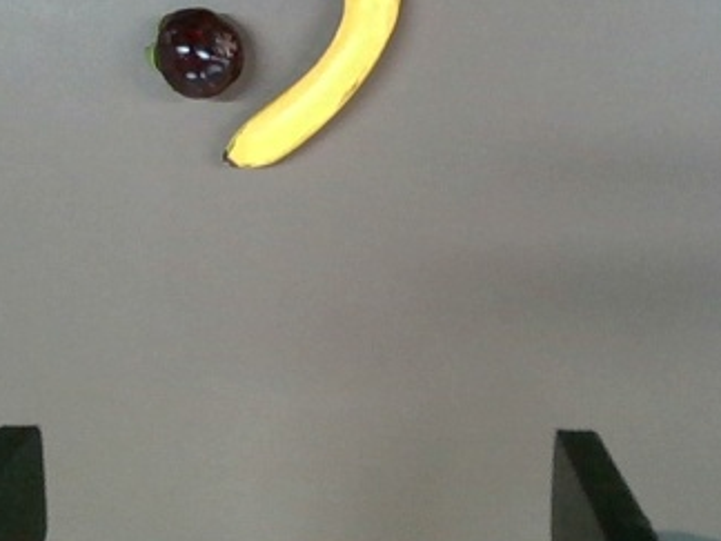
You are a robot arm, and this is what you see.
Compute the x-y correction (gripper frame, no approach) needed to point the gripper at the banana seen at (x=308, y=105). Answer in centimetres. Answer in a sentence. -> The in-plane displacement from the gripper axis to the banana seen at (x=308, y=105) amounts to 2.0 cm to the left and 5.3 cm up.
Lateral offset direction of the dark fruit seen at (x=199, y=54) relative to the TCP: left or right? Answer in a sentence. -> Relative to the gripper, the dark fruit seen at (x=199, y=54) is on the left.
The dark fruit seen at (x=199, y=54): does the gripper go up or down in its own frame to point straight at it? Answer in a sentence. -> To aim directly at the dark fruit seen at (x=199, y=54), the end effector must shift, in its own frame, up.
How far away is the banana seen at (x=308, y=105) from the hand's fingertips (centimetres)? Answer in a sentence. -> Right now, the banana seen at (x=308, y=105) is 42.7 cm from the gripper tips.
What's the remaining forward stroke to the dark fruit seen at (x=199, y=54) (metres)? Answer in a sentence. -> The along-axis distance from the fingertips to the dark fruit seen at (x=199, y=54) works out to 0.409 m.
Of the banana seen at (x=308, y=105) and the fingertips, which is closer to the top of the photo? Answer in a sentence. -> The banana seen at (x=308, y=105) is nearer the top of the photo than the fingertips.
